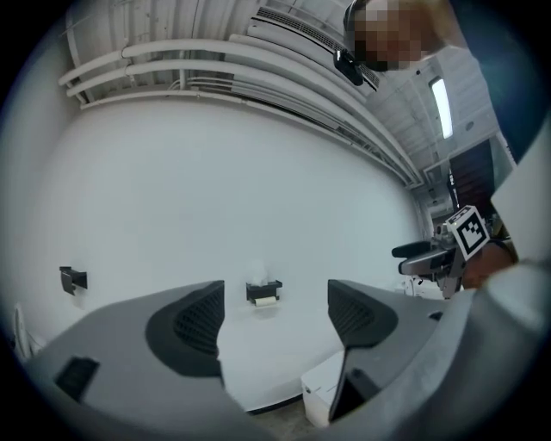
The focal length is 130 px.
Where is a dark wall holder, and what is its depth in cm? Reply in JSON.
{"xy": [251, 289], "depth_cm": 54.3}
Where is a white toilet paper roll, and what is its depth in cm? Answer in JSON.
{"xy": [269, 301], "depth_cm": 55.2}
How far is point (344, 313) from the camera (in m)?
0.06
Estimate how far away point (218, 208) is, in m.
0.65
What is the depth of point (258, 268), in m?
0.66
